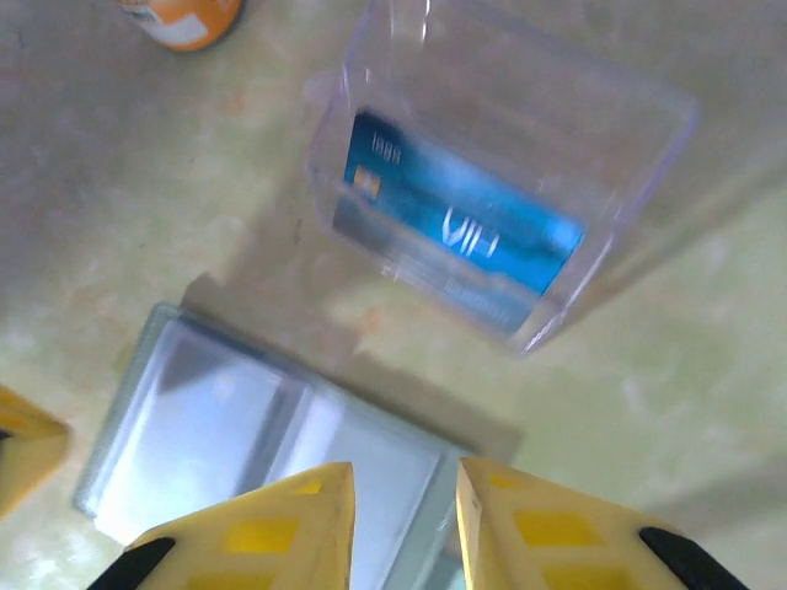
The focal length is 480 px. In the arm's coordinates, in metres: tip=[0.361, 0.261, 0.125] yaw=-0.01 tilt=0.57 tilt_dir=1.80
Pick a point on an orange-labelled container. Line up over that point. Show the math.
Orange-labelled container: at (185, 25)
Going straight down, the gripper lands at: (443, 414)
Gap right in the image ≈ -0.106 m
Gap up in the image ≈ 0.171 m
Image right, in the arm's axes = (cos(yaw), sin(yaw)) = (cos(-0.01), sin(-0.01)) = (1.000, -0.010)
Image up, in the arm's axes = (-sin(yaw), cos(yaw)) = (0.010, 1.000)
Move = gap right * image right + gap up * image up = -0.106 * (1.000, -0.010) + 0.171 * (0.010, 1.000) = (-0.104, 0.172) m
Target = tip + move = (0.361, 0.261) + (-0.104, 0.172) = (0.257, 0.433) m
Length of the move = sqrt((-0.104)^2 + 0.172^2) = 0.201 m
Lined up before moving (within 0.02 m)? 0.201 >= 0.02, so no
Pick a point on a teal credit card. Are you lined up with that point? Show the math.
Teal credit card: at (476, 220)
Going straight down, the gripper lands at: (443, 414)
Gap right in the image ≈ 0.016 m
Gap up in the image ≈ 0.070 m
Image right, in the arm's axes = (cos(yaw), sin(yaw)) = (cos(-0.01), sin(-0.01)) = (1.000, -0.010)
Image up, in the arm's axes = (-sin(yaw), cos(yaw)) = (0.010, 1.000)
Move = gap right * image right + gap up * image up = 0.016 * (1.000, -0.010) + 0.070 * (0.010, 1.000) = (0.017, 0.070) m
Target = tip + move = (0.361, 0.261) + (0.017, 0.070) = (0.378, 0.331) m
Length of the move = sqrt(0.017^2 + 0.070^2) = 0.072 m
Lined up (within 0.02 m)? 0.072 >= 0.02, so no
